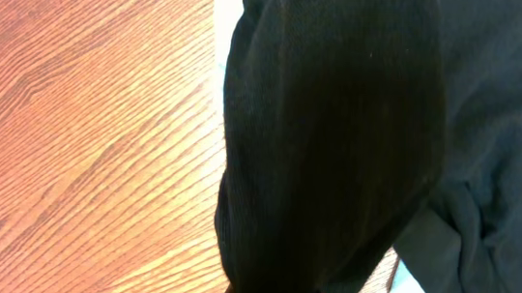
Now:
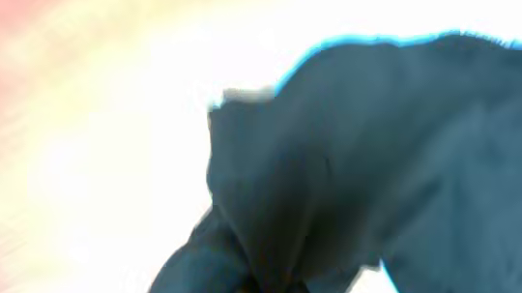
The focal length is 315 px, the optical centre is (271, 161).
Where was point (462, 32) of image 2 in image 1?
out of view
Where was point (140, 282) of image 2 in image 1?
out of view
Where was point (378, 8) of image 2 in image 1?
out of view
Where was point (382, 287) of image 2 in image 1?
out of view
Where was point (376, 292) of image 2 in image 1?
out of view
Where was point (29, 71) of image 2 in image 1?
out of view
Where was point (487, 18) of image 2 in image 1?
out of view
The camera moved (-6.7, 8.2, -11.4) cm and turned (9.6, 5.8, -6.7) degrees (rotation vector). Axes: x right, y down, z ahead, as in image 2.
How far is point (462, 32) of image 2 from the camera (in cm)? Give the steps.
Same point in image 1: out of view, so can't triangulate
Estimated depth ≈ 37.4 cm
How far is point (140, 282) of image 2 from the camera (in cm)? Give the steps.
Same point in image 1: out of view, so can't triangulate
Estimated depth ≈ 40.1 cm
